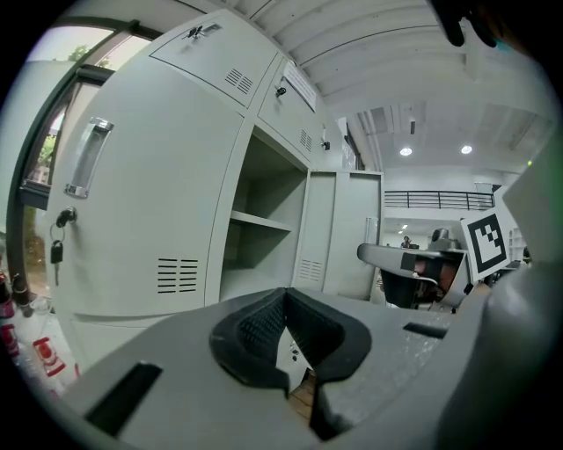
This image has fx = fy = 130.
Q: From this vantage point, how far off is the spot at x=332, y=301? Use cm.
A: Approx. 8.0 cm.
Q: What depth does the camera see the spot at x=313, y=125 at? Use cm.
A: Approx. 47.3 cm.
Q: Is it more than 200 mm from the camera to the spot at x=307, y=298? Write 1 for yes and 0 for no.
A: 0
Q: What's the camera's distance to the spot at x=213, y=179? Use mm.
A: Approx. 221 mm.
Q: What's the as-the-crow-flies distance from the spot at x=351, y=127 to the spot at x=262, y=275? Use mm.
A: Approx. 4927 mm.
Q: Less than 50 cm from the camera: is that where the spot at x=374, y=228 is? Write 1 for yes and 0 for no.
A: 1
